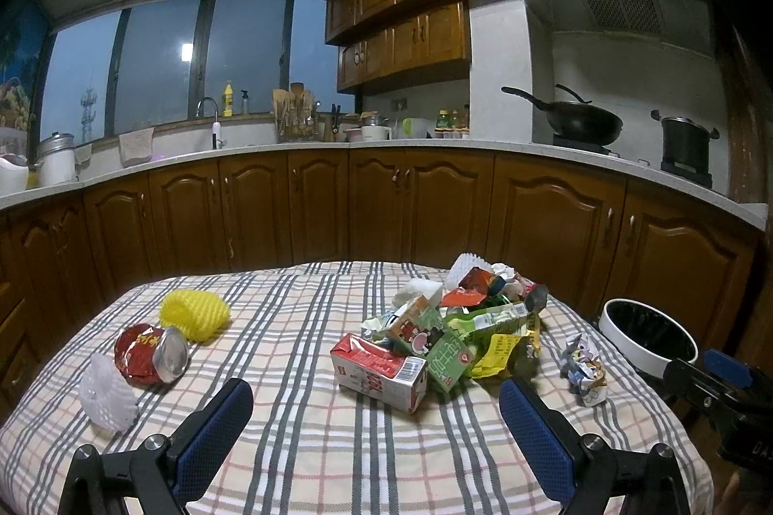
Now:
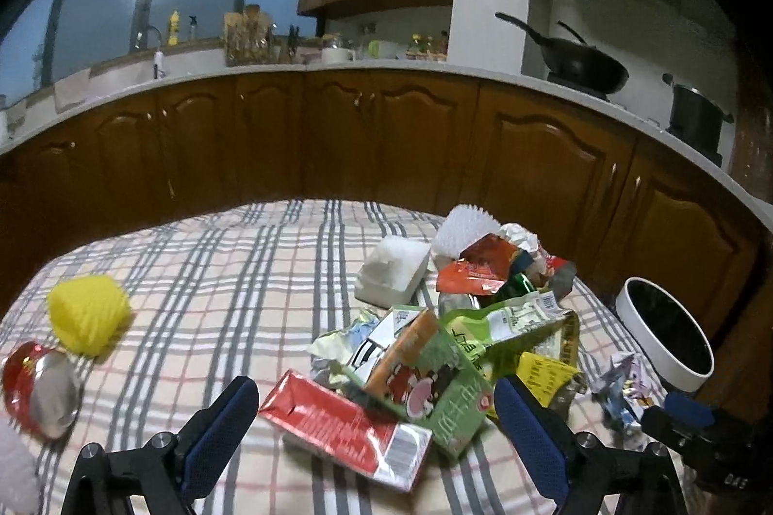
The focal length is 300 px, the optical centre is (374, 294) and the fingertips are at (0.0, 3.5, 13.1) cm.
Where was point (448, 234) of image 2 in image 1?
[453, 274]
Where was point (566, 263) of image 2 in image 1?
[540, 286]
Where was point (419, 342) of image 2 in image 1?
[418, 311]
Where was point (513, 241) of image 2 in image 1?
[494, 272]
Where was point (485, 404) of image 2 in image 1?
[464, 359]
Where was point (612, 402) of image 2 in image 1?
[572, 372]
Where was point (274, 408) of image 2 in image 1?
[340, 350]
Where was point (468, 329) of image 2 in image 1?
[460, 326]
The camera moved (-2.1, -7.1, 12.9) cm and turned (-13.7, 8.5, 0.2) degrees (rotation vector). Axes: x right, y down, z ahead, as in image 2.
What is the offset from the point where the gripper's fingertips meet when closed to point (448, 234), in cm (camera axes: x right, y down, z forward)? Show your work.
Match in image 1: (453, 274)
Lens distortion: small
With the camera's turn undone = (453, 274) rotated by (13.7, -8.5, -0.2) degrees = (409, 201)
Shift in x = 409 − 448 = -39 px
Pixels from centre = 409 − 374 = 35 px
Depth = (focal length × move right − pixels from centre × move ahead) / shift = (300 × (-2.1) − 35 × 12.9) / (-39) = (-630 − 451.5) / (-39) = -1081.5 / (-39) = 27.7 cm
Right of the camera ≈ 7.0 cm
Down from the camera ≈ -5.7 cm
From the fingertips = (right, down, depth) − fingertips = (7.0, -5.7, 27.7) − (0.0, 3.5, 13.1) = (7.0, -9.2, 14.6) cm
Would the fingertips close on that exact spot? no
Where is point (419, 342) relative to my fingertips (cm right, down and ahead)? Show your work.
Match in image 1: (418, 311)
Lens distortion: small
With the camera's turn undone = (418, 311) rotated by (13.7, -8.5, -0.2) degrees = (373, 239)
Shift in y = 239 − 342 = -103 px
Pixels from centre = 239 − 294 = -55 px
Depth = (focal length × move down − pixels from centre × move ahead) / shift = (300 × (-7.1) − (-55) × 12.9) / (-103) = (-2130 − (-709.5)) / (-103) = -1420.5 / (-103) = 13.8 cm
Right of the camera = (x − centre x) × depth / focal length = (419 − 374) × 13.8 / 300 = 2.1 cm
Down from the camera = (y − centre y) × depth / focal length = (342 − 294) × 13.8 / 300 = 2.2 cm
From the fingertips = (right, down, depth) − fingertips = (2.1, 2.2, 13.8) − (0.0, 3.5, 13.1) = (2.1, -1.3, 0.7) cm
Would the fingertips close on that exact spot? maybe
